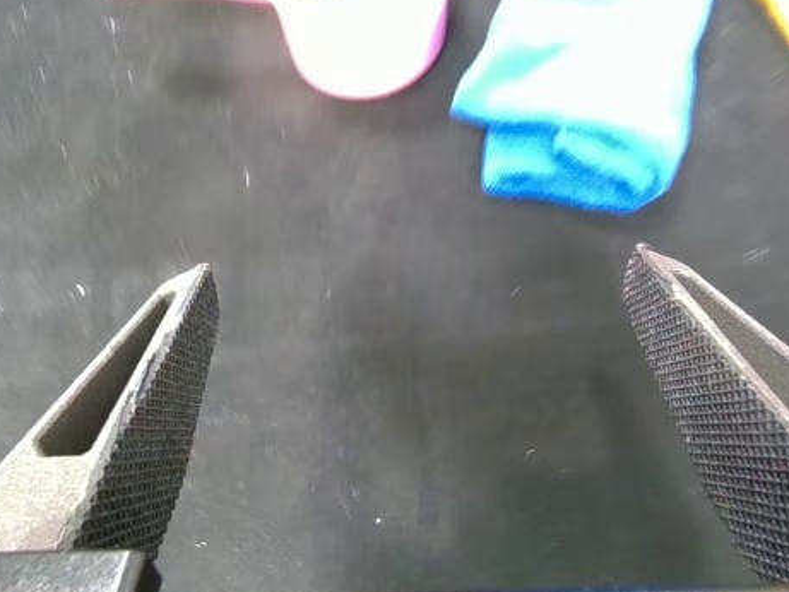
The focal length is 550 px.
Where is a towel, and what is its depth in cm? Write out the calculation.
Position in the image: (584, 100)
Edges: (466, 71), (694, 105)
Size in the image = sqrt((694 - 466)^2 + (105 - 71)^2) = 231 px
Real size ≈ 10.1 cm
Distance from the camera = focal length * real size / size in the image = 550 * 10.1 / 231 = 24.0 cm
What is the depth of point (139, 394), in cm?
8.4
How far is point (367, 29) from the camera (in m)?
0.290
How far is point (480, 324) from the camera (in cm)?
23.2
